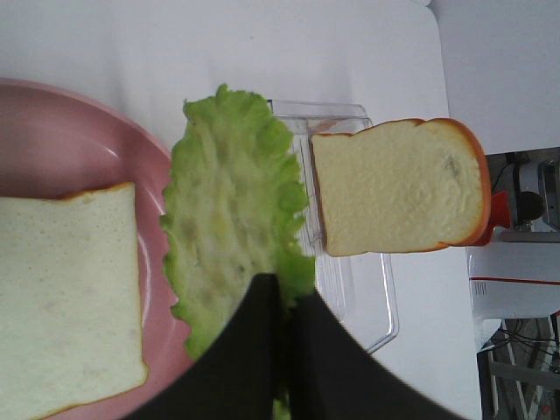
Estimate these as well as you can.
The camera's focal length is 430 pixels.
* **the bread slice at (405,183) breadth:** 13.2 cm
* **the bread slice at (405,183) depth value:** 32.6 cm
